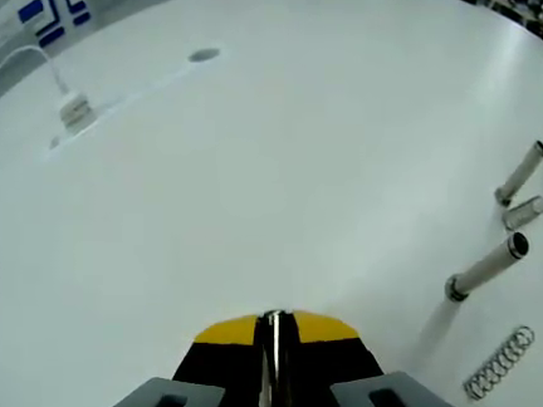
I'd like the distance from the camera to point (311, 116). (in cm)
20.6
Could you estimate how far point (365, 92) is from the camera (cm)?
22.5
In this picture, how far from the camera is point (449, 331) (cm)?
10.9
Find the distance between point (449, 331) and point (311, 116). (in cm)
18.3
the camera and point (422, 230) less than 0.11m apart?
No.
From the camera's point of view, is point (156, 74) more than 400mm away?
No.
